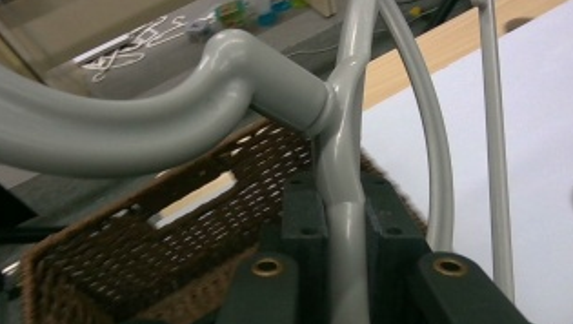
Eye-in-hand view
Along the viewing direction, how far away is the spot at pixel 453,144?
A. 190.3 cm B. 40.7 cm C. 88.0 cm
B
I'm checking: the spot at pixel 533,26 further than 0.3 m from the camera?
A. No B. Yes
B
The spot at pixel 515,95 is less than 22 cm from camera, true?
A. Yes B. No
B
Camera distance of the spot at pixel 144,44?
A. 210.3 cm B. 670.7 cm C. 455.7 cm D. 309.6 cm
A
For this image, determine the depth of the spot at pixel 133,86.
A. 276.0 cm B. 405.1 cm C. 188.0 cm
C
